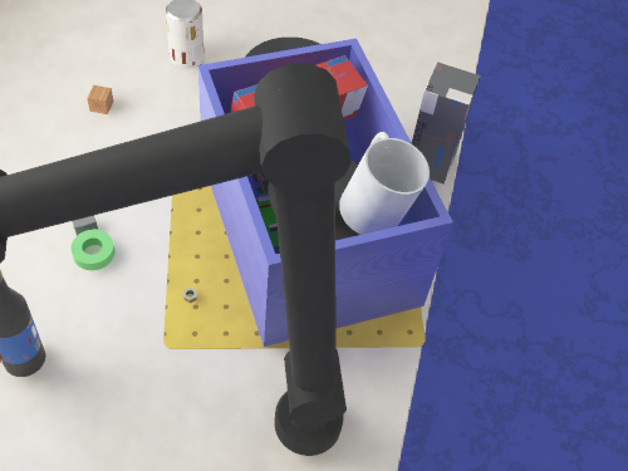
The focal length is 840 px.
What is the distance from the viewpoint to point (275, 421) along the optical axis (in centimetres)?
116.4

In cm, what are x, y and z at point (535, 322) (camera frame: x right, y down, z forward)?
(55.6, 21.7, 213.7)

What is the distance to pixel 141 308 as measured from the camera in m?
1.284

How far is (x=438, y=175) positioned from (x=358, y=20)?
1.427 ft

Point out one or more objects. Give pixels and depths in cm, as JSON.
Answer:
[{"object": "bottle", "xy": [14, 328], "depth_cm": 110.1}, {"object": "mug", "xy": [395, 172], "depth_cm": 120.7}, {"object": "box", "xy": [443, 117], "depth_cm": 135.3}, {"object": "can", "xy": [185, 33], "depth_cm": 151.7}]

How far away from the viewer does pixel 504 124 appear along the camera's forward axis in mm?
2532

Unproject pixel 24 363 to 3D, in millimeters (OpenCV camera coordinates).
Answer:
(-405, 179, 1175)

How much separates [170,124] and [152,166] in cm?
82.9

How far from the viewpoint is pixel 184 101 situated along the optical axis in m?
1.544

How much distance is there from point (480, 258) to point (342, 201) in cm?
111.5

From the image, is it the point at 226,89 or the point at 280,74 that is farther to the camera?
the point at 226,89

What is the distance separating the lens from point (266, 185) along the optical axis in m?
1.312

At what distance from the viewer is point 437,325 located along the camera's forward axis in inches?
83.00

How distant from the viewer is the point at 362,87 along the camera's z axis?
1286 millimetres

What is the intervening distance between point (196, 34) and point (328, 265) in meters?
0.839

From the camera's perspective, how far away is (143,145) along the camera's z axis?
70.7 centimetres
